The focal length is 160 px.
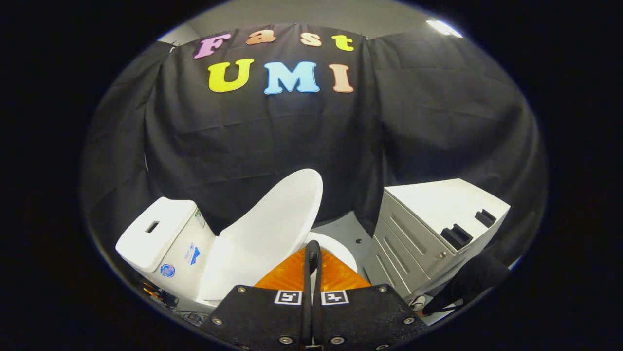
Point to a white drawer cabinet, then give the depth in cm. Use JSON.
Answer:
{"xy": [428, 229], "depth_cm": 28.9}

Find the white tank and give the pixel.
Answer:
(160, 239)

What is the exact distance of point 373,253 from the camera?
619 millimetres

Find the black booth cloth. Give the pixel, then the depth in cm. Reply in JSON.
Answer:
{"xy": [273, 142], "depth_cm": 98.6}

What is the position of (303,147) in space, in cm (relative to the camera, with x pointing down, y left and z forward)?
(-23.9, 8.6, 105.7)

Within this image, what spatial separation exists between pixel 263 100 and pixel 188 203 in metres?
0.829

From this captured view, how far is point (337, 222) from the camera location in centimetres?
143.6

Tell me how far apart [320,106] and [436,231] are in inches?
41.41

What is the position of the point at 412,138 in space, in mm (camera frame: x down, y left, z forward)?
(-281, -598, 804)

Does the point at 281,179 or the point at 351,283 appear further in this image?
the point at 281,179

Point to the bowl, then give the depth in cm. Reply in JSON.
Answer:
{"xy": [340, 251], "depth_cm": 44.2}

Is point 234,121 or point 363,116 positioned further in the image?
point 363,116

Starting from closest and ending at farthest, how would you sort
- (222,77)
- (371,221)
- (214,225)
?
(222,77) → (214,225) → (371,221)

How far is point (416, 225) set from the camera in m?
0.338

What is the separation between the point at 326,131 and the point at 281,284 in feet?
3.588

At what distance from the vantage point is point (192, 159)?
83.1 centimetres

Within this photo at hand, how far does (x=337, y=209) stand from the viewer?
55.02 inches

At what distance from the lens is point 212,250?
0.390 metres

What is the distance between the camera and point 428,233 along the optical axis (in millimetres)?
287

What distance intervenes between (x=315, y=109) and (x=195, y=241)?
1067 mm

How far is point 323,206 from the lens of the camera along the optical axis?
132.2 centimetres
